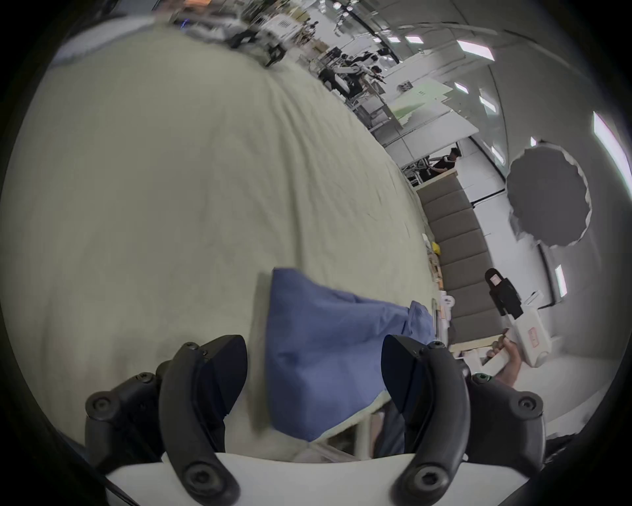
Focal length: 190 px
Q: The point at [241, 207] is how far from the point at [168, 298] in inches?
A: It's about 3.9 in.
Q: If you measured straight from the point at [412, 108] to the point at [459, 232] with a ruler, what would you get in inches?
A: Somewhere around 128.9 in.
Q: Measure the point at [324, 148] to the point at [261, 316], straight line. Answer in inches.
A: Straight line: 12.6 in.
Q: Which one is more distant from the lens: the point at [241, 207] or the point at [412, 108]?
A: The farther one is the point at [412, 108].
